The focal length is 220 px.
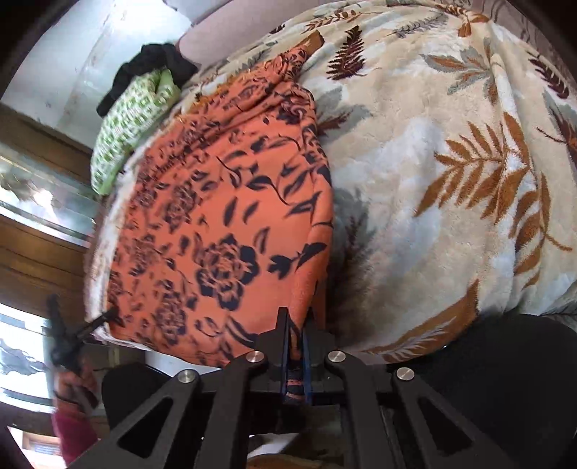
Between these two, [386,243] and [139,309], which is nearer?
[386,243]

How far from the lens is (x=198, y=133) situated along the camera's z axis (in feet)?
1.034

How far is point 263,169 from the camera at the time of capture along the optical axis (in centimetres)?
20.9

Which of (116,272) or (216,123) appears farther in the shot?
(116,272)

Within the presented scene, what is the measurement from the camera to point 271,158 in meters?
0.209

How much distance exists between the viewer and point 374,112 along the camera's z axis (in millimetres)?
176

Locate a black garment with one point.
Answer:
(151, 68)

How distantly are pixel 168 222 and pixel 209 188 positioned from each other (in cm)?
9.0

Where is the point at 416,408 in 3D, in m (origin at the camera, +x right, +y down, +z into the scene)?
(0.037, 0.047, 0.047)

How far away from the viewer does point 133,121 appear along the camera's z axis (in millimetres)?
474

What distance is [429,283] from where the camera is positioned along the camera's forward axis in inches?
5.01

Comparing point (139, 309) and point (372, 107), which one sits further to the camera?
point (139, 309)

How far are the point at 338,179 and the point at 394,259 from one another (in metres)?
0.083

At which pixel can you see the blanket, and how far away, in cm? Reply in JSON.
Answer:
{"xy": [450, 162], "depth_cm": 13.2}

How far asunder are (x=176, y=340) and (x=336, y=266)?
19.2cm

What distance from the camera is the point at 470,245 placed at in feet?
0.379

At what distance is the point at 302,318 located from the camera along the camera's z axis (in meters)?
0.102

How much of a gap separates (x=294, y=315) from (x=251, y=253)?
9.5 cm

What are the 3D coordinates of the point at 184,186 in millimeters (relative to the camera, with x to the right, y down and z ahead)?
(-156, -97, 282)

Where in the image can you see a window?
[32,224]
